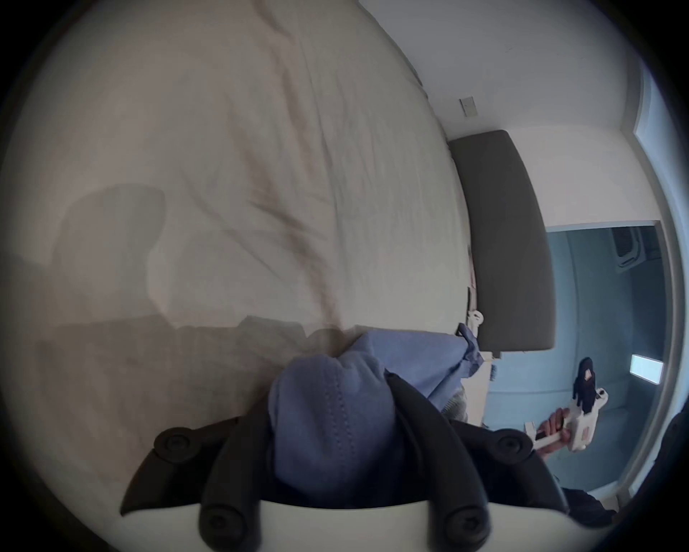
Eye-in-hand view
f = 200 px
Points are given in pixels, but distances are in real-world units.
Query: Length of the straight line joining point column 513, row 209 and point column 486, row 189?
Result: 22.0 centimetres
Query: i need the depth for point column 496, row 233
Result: 96.1 centimetres
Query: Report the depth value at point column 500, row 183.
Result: 95.7 centimetres
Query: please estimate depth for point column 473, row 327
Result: 86.1 centimetres
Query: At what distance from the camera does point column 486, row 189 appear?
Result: 101.9 centimetres
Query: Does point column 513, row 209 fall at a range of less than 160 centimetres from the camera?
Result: Yep
